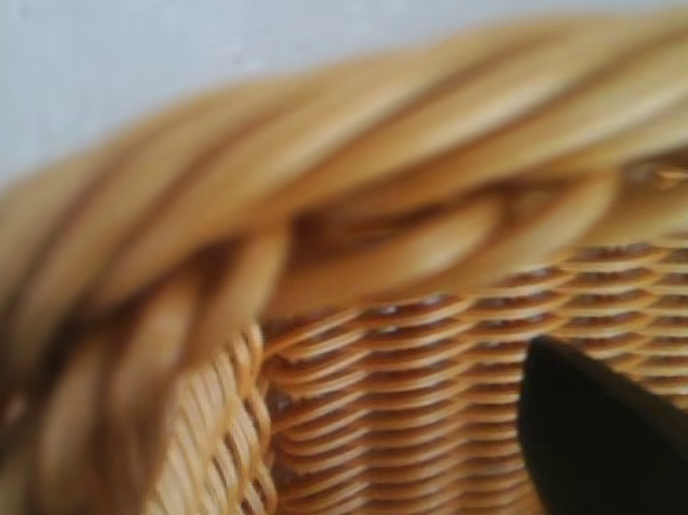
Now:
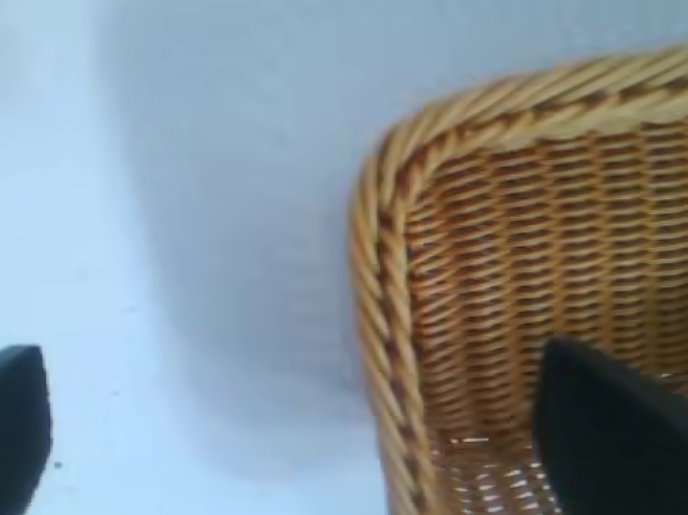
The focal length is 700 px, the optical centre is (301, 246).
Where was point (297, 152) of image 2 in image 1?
out of view
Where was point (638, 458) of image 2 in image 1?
on the gripper
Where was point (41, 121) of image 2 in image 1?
out of view
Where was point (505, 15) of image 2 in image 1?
out of view
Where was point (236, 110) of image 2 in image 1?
out of view
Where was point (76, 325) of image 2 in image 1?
out of view
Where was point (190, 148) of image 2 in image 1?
out of view
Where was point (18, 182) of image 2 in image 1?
out of view
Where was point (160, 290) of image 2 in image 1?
out of view
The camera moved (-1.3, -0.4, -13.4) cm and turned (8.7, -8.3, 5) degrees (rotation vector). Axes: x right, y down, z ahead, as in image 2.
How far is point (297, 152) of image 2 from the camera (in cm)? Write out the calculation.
Same point in image 1: out of view, so can't triangulate
Estimated depth ≈ 25.0 cm
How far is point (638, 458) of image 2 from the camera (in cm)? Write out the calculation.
Same point in image 1: it moves with the camera, so can't triangulate
Estimated depth ≈ 9.3 cm
